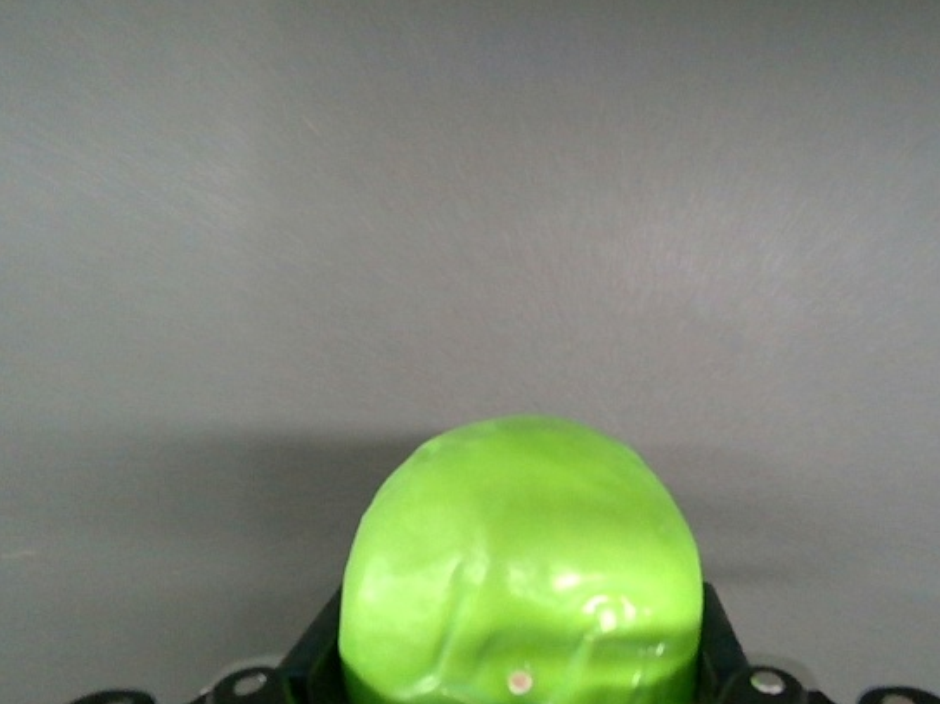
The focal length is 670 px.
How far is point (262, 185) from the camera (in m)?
0.214
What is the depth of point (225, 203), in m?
0.214
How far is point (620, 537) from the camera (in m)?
0.124
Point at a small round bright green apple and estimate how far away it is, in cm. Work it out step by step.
Location: (523, 595)
Opposite edges: (341, 605), (700, 605)
Span in the image = 700 − 341 = 359 px
True span ≈ 6.8 cm
Depth = focal length × true span ÷ span in the image = 670 × 6.8 ÷ 359 = 12.7 cm
